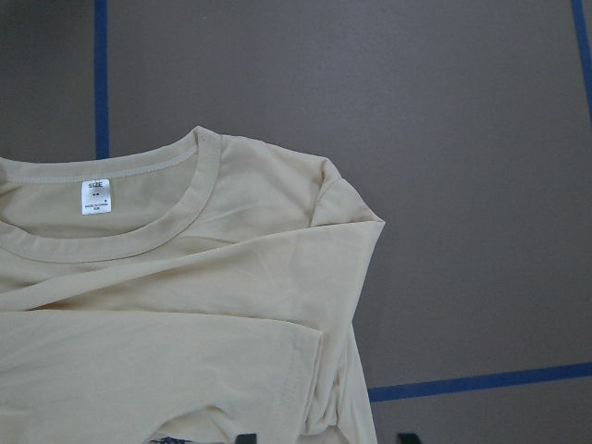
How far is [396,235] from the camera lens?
33.2 cm

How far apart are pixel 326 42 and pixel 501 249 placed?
21.6 cm

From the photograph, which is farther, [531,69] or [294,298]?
[531,69]

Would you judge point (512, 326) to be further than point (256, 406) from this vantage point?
Yes

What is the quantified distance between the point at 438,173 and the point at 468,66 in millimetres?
96

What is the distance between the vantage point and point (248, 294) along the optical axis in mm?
320

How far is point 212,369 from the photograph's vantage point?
31.1 cm

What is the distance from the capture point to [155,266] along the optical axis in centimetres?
31.9

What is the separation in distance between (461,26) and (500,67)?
0.048 m

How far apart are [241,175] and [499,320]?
22.5cm

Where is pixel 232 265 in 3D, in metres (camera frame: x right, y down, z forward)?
(-0.048, 0.031, 0.322)

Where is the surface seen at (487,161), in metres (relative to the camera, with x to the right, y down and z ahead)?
(0.152, -0.050, 0.344)

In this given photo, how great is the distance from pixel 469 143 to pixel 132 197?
267 millimetres

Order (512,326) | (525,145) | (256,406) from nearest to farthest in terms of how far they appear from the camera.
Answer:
(256,406), (512,326), (525,145)

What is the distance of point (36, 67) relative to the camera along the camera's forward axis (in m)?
0.337

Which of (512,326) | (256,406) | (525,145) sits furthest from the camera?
(525,145)

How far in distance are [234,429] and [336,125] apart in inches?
9.44

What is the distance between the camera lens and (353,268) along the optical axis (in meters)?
0.325

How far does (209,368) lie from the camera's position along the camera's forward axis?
0.311 meters

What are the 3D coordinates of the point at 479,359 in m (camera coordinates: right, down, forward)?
(0.137, 0.101, 0.321)

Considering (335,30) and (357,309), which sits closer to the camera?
(357,309)

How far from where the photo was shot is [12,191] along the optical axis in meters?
0.322

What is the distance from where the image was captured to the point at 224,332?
31.5cm
